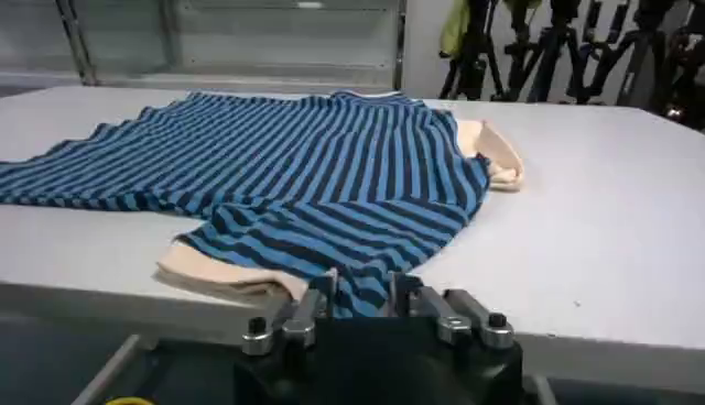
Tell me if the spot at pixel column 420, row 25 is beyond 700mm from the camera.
Yep.
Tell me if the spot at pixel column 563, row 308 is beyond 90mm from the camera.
Yep.
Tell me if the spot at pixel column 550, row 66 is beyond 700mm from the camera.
Yep.
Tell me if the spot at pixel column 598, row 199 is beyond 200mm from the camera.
Yep.
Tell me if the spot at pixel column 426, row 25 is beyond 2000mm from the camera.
Nope.
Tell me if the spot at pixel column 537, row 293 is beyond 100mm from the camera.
Yep.
